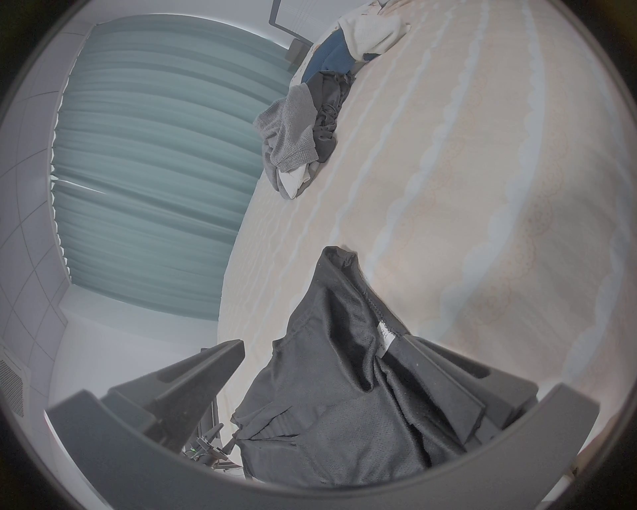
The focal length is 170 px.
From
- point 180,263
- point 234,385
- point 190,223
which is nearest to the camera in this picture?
point 234,385

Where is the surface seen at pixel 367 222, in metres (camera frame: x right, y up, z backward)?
(0.050, 0.032, -0.169)

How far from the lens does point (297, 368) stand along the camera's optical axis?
198mm

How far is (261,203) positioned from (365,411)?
0.794 m

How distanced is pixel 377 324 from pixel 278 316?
8.32 inches

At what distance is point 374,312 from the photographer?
13.7cm

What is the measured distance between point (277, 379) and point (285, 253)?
0.734 feet

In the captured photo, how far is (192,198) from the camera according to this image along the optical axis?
1285 millimetres

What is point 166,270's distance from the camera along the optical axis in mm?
1582

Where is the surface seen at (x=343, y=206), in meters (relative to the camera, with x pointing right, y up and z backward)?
(0.032, 0.062, -0.212)

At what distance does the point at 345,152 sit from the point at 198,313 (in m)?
2.800

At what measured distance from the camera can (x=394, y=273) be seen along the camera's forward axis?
5.11 inches

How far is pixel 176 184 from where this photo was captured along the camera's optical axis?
1155mm

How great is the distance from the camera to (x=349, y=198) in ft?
0.668

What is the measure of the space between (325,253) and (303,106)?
0.293m

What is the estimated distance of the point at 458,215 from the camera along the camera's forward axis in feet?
0.311

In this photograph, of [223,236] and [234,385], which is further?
[223,236]

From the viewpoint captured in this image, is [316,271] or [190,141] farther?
[190,141]

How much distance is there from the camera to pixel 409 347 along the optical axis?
3.00 inches

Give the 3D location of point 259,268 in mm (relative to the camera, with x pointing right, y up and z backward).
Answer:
(-167, -39, -478)

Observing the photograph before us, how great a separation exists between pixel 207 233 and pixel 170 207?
43.7 cm

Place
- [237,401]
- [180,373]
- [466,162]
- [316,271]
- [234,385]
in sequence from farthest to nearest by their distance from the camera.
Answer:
[234,385]
[237,401]
[316,271]
[466,162]
[180,373]
